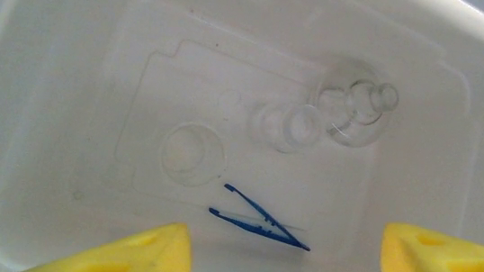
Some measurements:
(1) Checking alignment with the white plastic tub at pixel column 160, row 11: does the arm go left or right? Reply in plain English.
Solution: To grasp the white plastic tub at pixel column 160, row 11, the jaws have to slide left.
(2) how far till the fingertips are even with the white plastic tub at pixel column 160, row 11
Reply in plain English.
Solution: The approach-axis offset between the TCP and the white plastic tub at pixel column 160, row 11 is 9.5 inches.
